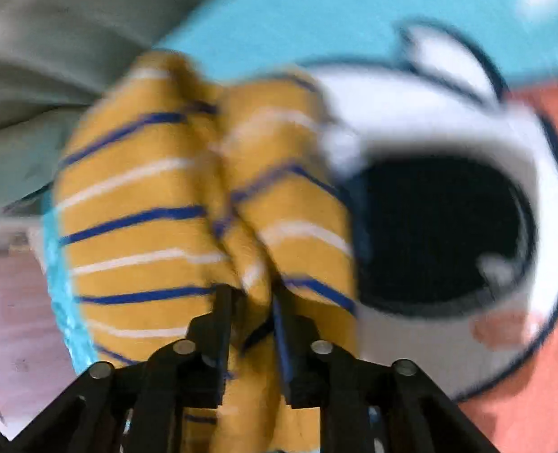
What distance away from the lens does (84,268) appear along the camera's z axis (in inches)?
5.07

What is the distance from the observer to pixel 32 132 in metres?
0.26

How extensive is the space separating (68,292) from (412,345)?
518 mm

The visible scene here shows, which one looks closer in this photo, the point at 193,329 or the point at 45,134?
the point at 193,329

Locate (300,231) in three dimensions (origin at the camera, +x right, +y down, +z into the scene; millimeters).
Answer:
(9, 2, 121)

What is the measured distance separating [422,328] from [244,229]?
0.344 ft

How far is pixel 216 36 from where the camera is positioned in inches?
6.98

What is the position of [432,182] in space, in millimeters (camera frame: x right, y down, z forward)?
(74, -20, 116)

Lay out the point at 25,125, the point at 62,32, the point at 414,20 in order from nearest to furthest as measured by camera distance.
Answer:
1. the point at 414,20
2. the point at 62,32
3. the point at 25,125

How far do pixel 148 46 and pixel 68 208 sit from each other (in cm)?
23.3

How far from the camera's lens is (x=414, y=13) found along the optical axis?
0.282 ft

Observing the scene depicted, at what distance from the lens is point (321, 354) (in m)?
0.08

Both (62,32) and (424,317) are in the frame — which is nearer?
(424,317)

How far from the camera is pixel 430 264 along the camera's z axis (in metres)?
0.12

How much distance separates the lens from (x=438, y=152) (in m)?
0.11

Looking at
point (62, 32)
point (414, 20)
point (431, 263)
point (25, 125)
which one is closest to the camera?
point (414, 20)

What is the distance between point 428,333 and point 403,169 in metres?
0.08

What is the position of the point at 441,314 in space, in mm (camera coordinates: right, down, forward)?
(83, 44, 116)

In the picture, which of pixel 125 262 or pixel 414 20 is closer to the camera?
pixel 414 20

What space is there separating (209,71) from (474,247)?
0.709 ft

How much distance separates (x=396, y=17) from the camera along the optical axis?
9.2 cm

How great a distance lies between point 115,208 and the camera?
12.6 centimetres

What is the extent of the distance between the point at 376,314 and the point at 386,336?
14 millimetres
